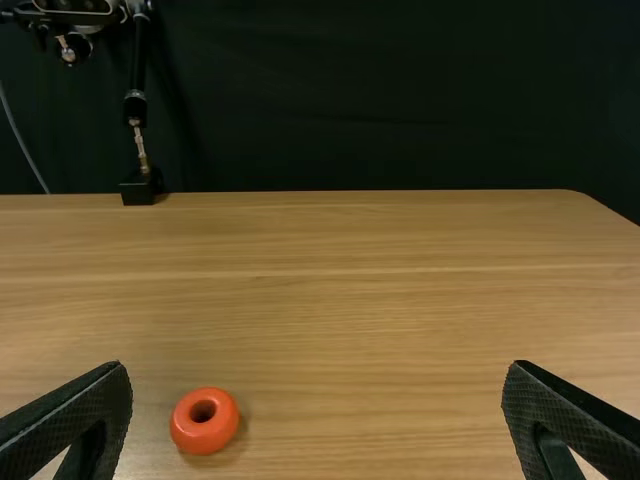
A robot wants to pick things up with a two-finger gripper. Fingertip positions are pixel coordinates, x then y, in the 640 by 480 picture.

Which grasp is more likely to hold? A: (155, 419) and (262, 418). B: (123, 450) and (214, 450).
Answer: A

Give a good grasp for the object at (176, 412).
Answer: [[155, 445], [254, 410]]

